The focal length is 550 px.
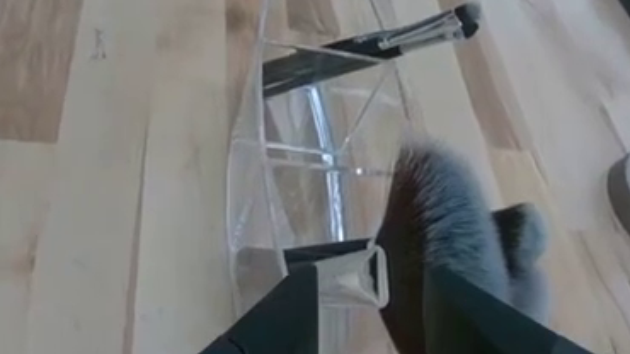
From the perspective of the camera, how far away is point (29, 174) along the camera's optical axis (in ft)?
0.872

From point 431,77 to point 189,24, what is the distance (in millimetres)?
171

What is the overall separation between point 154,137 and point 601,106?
34.9cm

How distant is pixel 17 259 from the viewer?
242mm

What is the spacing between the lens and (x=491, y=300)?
3.44 inches

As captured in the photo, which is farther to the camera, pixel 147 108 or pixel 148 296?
pixel 147 108

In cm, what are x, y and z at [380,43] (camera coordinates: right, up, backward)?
(3.0, 6.1, -25.5)

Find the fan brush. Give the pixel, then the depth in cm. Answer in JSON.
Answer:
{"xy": [445, 228], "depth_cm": 14.3}

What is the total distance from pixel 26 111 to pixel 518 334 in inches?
10.99

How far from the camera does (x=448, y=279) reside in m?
0.098

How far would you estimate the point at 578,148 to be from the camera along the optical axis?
40.3 centimetres

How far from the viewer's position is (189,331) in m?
0.247

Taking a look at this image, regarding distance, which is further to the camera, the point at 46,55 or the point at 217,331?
the point at 46,55

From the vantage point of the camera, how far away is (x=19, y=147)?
0.272m

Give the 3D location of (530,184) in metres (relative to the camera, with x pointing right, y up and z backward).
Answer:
(0.143, -0.005, -0.366)

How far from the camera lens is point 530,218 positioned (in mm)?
172

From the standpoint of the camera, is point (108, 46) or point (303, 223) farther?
point (108, 46)

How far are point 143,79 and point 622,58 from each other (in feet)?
1.364
